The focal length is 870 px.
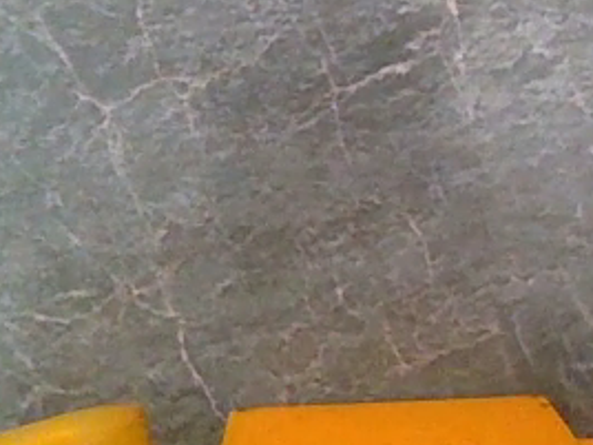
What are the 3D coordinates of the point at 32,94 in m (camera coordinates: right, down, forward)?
(-0.031, -0.015, 0.103)

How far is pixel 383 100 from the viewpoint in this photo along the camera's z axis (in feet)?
0.34

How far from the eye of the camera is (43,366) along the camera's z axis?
108mm

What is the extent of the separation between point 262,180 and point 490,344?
34 millimetres

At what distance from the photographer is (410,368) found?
0.11 m

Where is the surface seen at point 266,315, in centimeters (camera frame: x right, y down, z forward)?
(-0.3, 1.1, 10.7)

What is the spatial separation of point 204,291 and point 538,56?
4.9 cm

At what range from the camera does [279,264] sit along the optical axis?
0.11m

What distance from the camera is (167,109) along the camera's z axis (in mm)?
103

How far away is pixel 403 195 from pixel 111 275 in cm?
3.6

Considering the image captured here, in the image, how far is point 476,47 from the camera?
10.1 cm

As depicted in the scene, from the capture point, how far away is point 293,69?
0.10 metres

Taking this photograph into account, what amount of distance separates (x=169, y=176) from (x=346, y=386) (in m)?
0.03

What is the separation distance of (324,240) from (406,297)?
1.2 centimetres

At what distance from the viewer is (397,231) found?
10.5 cm

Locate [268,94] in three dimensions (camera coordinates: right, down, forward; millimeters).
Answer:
(-3, -15, 103)

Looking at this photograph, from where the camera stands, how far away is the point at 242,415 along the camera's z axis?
107 mm
